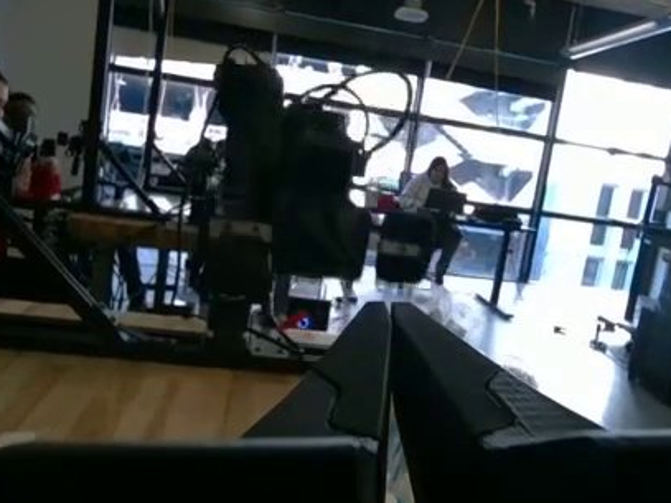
Q: Guess how far the point at (79, 38) is from the lens.
A: around 3.33 meters
Q: Work out which of the point at (439, 390) and the point at (259, 25) is closer to the camera.
A: the point at (439, 390)
Q: Tell me how far into the scene the point at (5, 28) sits, measured from the camera.
A: around 3.29 meters
Q: Next, the distance between the point at (439, 390) and the point at (259, 25).
A: around 4.29 meters
Q: what depth is the point at (502, 2) at
A: around 4.13 meters
